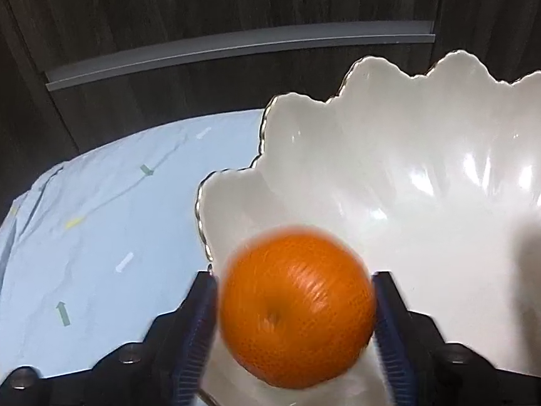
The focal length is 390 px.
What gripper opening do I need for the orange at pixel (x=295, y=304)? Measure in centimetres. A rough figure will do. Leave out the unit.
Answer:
4
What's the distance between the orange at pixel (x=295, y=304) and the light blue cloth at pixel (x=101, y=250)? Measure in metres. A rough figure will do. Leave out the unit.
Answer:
0.17
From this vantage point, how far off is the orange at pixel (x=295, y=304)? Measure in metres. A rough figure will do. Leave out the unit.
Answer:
0.09
